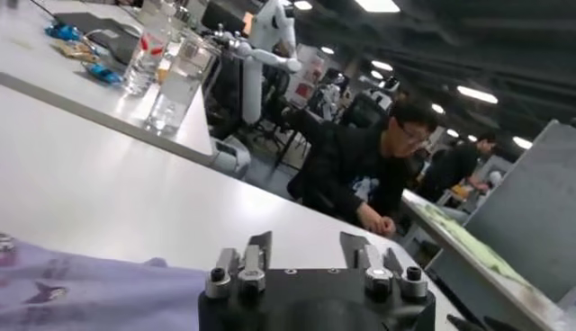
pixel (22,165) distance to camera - 0.33 m
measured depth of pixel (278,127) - 4.31 m
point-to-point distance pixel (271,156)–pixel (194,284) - 3.54 m
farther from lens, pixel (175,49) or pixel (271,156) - Pixel (271,156)
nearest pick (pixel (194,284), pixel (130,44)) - Pixel (194,284)
